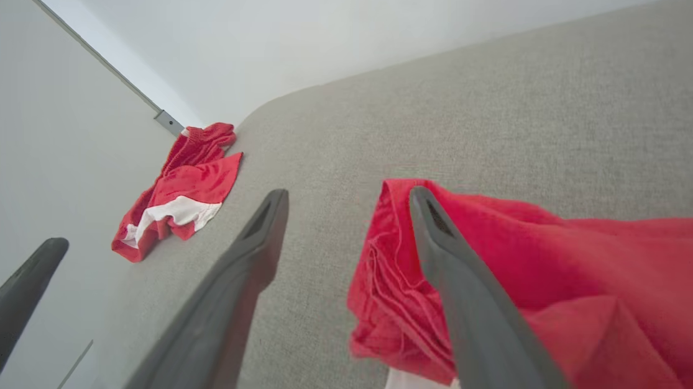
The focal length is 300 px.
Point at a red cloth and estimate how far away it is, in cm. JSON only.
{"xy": [178, 205], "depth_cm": 37.6}
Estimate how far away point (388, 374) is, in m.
0.16
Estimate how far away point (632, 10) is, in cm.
22.7
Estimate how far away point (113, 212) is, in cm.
94.6
